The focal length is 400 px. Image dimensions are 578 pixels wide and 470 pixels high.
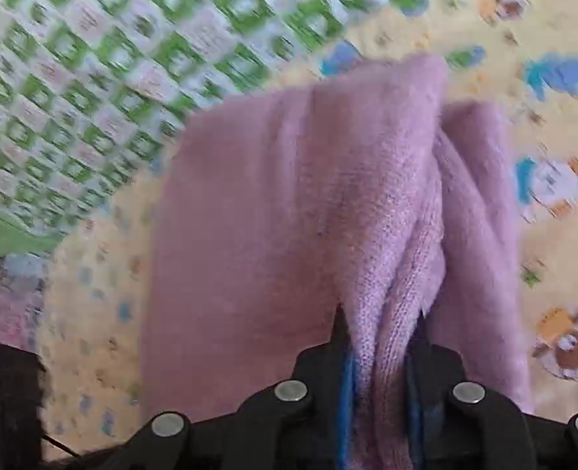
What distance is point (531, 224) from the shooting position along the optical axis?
5.71 inches

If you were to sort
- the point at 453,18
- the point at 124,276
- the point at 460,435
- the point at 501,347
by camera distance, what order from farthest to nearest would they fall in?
the point at 124,276 > the point at 453,18 > the point at 501,347 > the point at 460,435

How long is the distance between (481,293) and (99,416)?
17.42 inches

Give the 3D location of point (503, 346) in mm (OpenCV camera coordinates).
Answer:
(67, 37, 113)

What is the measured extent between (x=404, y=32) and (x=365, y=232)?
0.202m

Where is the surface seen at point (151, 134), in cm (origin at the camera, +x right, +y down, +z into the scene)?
(-15.5, -10.6, 41.3)

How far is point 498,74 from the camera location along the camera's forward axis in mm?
176

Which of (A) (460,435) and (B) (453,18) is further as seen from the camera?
(B) (453,18)

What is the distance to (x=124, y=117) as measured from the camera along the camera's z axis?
1.290 ft

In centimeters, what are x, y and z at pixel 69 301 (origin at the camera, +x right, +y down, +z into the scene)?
(-32.5, 9.9, 52.0)

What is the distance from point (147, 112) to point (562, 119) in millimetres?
373

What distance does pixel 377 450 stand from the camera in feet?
0.290

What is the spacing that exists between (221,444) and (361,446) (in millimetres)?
38

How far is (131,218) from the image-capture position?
0.432 metres

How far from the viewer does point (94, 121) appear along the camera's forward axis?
0.399 meters

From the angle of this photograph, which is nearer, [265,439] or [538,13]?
[265,439]

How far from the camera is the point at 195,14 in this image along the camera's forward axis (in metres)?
0.295

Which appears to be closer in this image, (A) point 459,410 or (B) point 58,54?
(A) point 459,410

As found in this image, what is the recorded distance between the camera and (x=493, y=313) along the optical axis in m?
0.114

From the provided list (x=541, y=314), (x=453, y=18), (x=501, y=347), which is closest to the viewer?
(x=501, y=347)

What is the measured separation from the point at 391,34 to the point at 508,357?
22.6cm

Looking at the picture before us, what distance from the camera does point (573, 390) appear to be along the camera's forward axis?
4.58 inches
